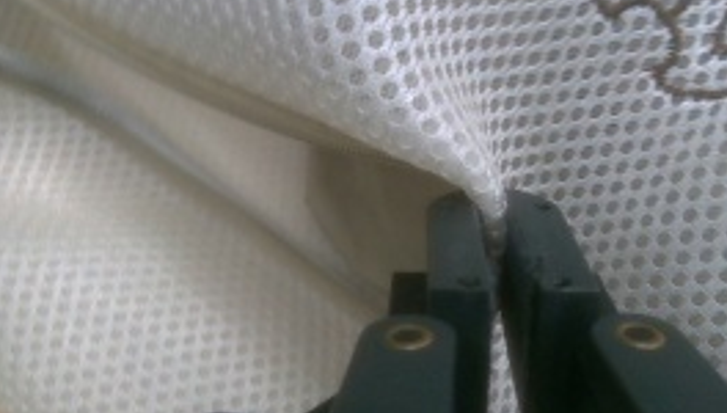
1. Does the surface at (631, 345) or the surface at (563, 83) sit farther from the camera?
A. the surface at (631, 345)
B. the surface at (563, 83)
B
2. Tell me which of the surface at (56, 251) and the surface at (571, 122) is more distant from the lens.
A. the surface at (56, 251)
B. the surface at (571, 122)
A
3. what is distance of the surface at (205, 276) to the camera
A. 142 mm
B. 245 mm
A
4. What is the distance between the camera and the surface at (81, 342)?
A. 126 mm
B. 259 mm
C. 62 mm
A
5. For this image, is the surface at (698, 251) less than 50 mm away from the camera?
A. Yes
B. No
B
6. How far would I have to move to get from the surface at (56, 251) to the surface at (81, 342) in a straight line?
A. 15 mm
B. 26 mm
B
